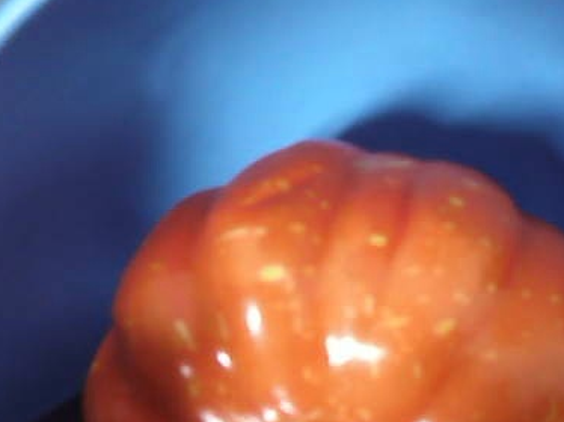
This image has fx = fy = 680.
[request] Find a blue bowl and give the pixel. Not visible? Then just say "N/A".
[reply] (324, 15)
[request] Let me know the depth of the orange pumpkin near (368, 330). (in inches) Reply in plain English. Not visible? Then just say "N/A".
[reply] Roughly 2.9 inches.
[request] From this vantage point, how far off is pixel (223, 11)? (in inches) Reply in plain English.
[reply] The depth is 4.3 inches.
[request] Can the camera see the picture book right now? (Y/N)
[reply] N
